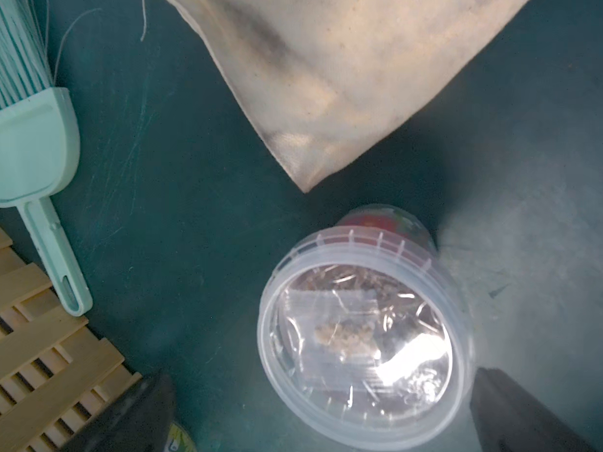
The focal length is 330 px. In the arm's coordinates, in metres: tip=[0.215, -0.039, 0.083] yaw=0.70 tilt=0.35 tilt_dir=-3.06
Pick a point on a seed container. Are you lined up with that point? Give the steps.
Seed container: pixel (360, 337)
Spot straight below the gripper: (337, 348)
Error right in the picture ≈ 0.008 m
Error up in the picture ≈ 0.005 m
Picture right, in the arm's axes = (cos(yaw), sin(yaw)) = (cos(0.70), sin(0.70)) = (0.765, 0.644)
Picture up, in the arm's axes = (-sin(yaw), cos(yaw)) = (-0.644, 0.765)
Move = error right · picture right + error up · picture up = 0.008 · (0.765, 0.644) + 0.005 · (-0.644, 0.765) = (0.003, 0.009) m
New position = tip + move = (0.215, -0.039) + (0.003, 0.009) = (0.218, -0.030) m
Length of the move = √(0.003² + 0.009²) = 0.009 m
Lined up (within 0.02 m)? 0.009 < 0.02, so yes
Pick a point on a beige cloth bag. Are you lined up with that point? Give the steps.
Beige cloth bag: pixel (355, 58)
Spot straight below the gripper: (337, 348)
Error right in the picture ≈ -0.005 m, ignoring height (the point only appears right of the landing spot because of the viewpoint)
Error up in the picture ≈ 0.093 m
Picture right, in the arm's axes = (cos(yaw), sin(yaw)) = (cos(0.70), sin(0.70)) = (0.765, 0.644)
Picture up, in the arm's axes = (-sin(yaw), cos(yaw)) = (-0.644, 0.765)
Move = error right · picture right + error up · picture up = -0.005 · (0.765, 0.644) + 0.093 · (-0.644, 0.765) = (-0.064, 0.068) m
New position = tip + move = (0.215, -0.039) + (-0.064, 0.068) = (0.151, 0.029) m
Length of the move = √((-0.064)² + 0.068²) = 0.093 m
Lined up (within 0.02 m)? 0.093 ≥ 0.02, so no
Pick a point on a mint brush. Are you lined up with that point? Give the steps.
Mint brush: pixel (6, 135)
Spot straight below the gripper: (337, 348)
Error right in the picture ≈ -0.232 m
Error up in the picture ≈ 0.060 m
Picture right, in the arm's axes = (cos(yaw), sin(yaw)) = (cos(0.70), sin(0.70)) = (0.765, 0.644)
Picture up, in the arm's axes = (-sin(yaw), cos(yaw)) = (-0.644, 0.765)
Move = error right · picture right + error up · picture up = -0.232 · (0.765, 0.644) + 0.060 · (-0.644, 0.765) = (-0.216, -0.104) m
New position = tip + move = (0.215, -0.039) + (-0.216, -0.104) = (-0.001, -0.143) m
Length of the move = √((-0.216)² + (-0.104)²) = 0.240 m
Lined up (within 0.02 m)? 0.240 ≥ 0.02, so no
